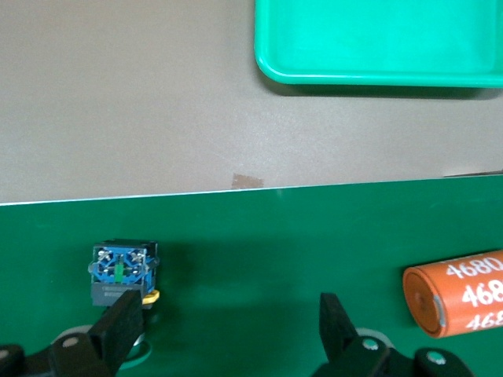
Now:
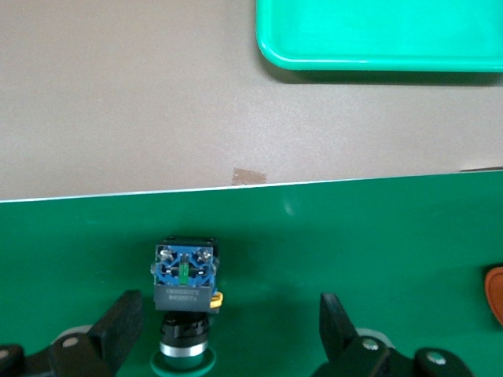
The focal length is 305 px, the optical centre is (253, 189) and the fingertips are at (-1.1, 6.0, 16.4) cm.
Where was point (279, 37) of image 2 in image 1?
[275, 53]
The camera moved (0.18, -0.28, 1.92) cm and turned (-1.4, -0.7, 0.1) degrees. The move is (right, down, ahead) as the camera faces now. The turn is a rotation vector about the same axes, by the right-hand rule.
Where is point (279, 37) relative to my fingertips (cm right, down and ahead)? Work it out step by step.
Same point in image 1: (275, 53)
Lens distortion: small
Corrected for the turn = (275, 53) rotated by (1.4, 0.7, -0.1) degrees = (279, 44)
Parallax in y = 44 − 37 = 7 px, too small to triangulate
Depth by eye ≈ 25.9 cm
Right of the camera ≈ 2.2 cm
Down from the camera ≈ -13.1 cm
Offset = (right, down, depth) − fingertips = (2.2, -13.1, 25.9) − (-1.1, 6.0, 16.4) = (3.3, -19.1, 9.5) cm
Is that point where the fingertips would close? no
